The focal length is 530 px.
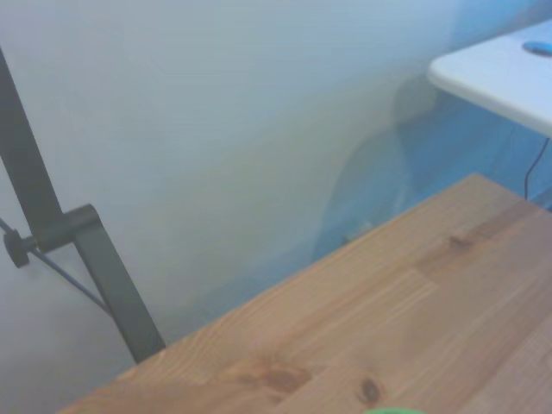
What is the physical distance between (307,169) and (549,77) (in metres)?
0.37

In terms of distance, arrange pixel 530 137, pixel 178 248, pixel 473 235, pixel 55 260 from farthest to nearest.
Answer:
pixel 530 137 > pixel 178 248 > pixel 55 260 > pixel 473 235

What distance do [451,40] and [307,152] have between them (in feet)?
1.08

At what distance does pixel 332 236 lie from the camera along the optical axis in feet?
3.30

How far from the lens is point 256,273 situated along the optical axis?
910 millimetres

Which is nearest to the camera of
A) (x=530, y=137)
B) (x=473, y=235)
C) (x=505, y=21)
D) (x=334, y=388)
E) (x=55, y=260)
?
(x=334, y=388)

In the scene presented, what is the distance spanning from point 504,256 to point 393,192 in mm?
580

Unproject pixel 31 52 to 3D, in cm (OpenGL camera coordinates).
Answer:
(-22.4, 14.6, -49.5)

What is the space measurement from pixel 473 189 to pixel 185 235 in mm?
388

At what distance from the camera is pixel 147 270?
2.427ft

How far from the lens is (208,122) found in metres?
0.67

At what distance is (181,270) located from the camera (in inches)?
30.94

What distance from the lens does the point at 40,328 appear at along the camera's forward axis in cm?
67.1

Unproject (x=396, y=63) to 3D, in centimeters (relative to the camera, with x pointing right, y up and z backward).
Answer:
(19.3, 23.3, -84.6)

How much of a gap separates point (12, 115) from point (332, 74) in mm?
483

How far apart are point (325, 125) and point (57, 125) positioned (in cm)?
40.7

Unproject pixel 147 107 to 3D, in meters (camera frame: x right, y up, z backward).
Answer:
(-0.143, 0.116, -0.603)

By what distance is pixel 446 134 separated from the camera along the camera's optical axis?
42.16 inches

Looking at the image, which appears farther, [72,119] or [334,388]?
[72,119]

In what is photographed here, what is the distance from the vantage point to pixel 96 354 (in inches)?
29.82

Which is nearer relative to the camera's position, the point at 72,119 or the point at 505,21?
the point at 72,119

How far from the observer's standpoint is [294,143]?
795 mm

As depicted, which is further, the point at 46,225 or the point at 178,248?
the point at 178,248
